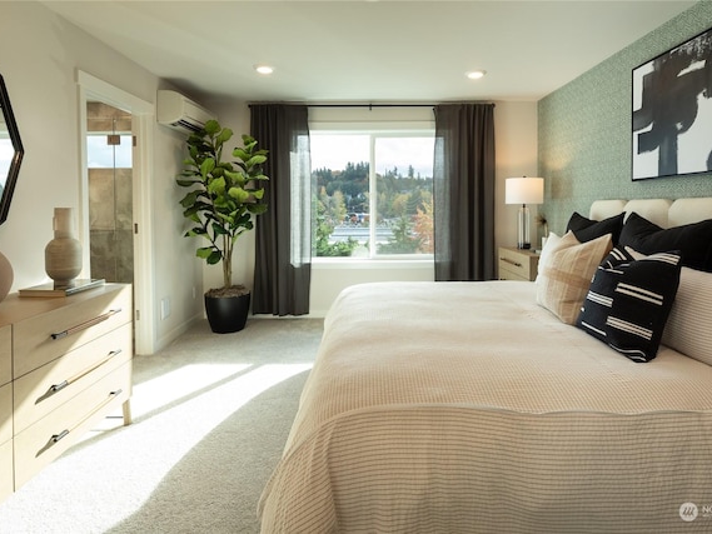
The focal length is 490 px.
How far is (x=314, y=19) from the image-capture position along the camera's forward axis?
3.02 m

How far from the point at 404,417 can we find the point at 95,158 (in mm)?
4631

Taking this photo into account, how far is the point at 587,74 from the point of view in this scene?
4016mm

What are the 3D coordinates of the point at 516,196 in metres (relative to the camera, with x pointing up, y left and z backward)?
(0.66, -1.51, -4.52)

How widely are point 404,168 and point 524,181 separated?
1471mm

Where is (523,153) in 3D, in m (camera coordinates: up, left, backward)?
(1.25, -1.84, -5.27)

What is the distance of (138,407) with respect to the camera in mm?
3052

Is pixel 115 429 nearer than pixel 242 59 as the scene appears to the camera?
Yes

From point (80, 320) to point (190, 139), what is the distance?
285 centimetres

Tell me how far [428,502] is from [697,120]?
8.62 ft

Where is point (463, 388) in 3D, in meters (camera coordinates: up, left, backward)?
(-0.34, -0.31, -1.37)

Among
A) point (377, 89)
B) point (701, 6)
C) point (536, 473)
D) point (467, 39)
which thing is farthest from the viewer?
point (377, 89)

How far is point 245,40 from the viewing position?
337 cm

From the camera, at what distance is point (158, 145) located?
14.3 ft

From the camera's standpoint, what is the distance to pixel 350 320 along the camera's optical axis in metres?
2.20

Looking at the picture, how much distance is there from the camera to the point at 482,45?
11.3ft

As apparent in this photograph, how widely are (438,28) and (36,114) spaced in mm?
2416

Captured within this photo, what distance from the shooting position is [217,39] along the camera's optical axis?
3353 millimetres

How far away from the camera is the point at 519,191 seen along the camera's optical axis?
177 inches

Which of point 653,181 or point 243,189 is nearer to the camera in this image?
point 653,181

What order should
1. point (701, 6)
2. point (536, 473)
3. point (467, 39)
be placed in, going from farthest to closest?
point (467, 39) → point (701, 6) → point (536, 473)

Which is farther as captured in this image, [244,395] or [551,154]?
[551,154]

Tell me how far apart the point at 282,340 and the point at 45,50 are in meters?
2.79
